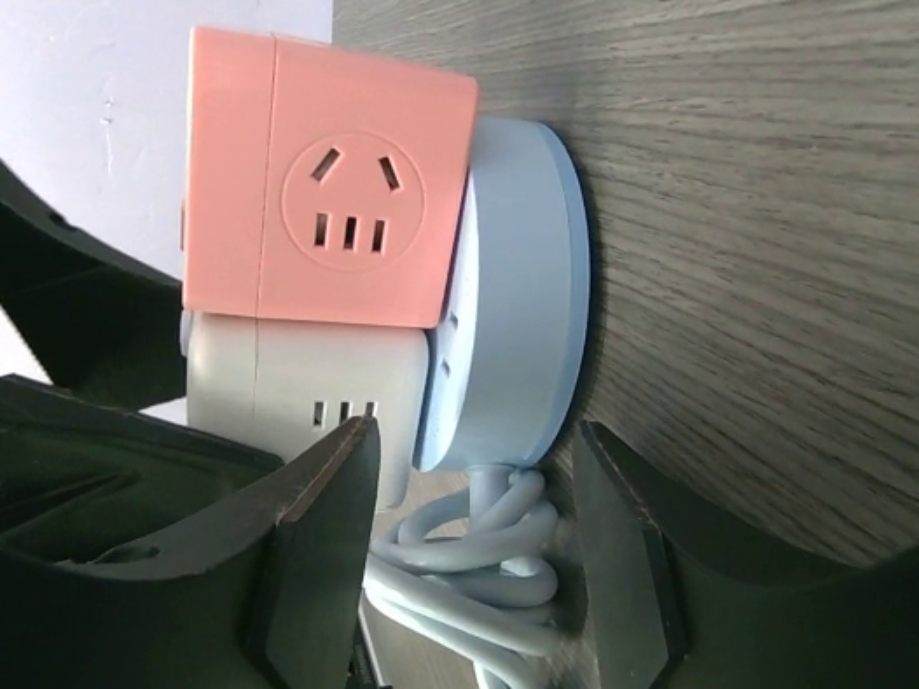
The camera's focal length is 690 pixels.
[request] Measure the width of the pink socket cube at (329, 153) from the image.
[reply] ~5.6 centimetres
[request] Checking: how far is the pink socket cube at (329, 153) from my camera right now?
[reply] ~14.0 centimetres
